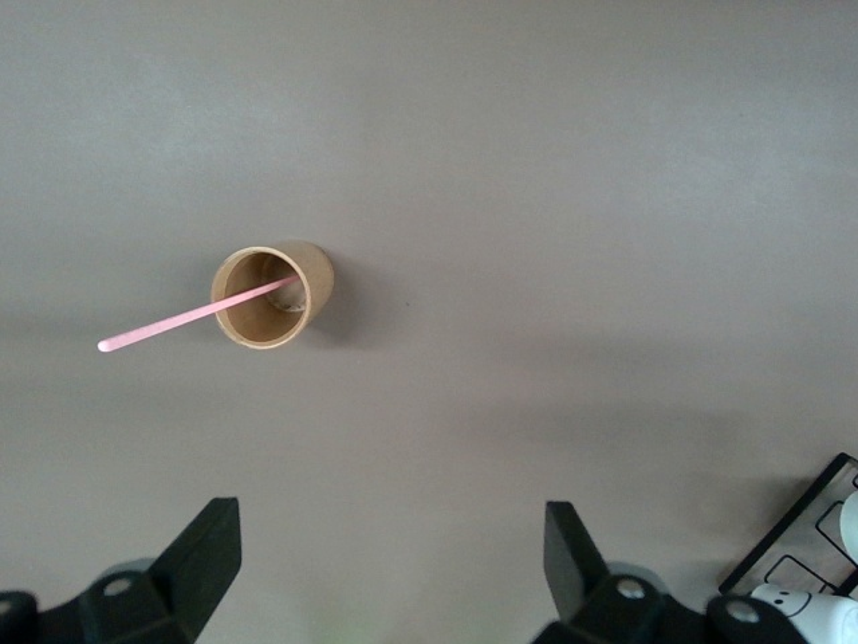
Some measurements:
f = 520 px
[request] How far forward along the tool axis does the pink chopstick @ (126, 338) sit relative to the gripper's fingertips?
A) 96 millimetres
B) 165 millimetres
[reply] B) 165 millimetres
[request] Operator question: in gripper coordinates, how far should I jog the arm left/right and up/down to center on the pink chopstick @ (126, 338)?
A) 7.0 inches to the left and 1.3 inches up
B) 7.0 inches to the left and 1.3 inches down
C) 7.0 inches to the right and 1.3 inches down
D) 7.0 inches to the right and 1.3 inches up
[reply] A) 7.0 inches to the left and 1.3 inches up
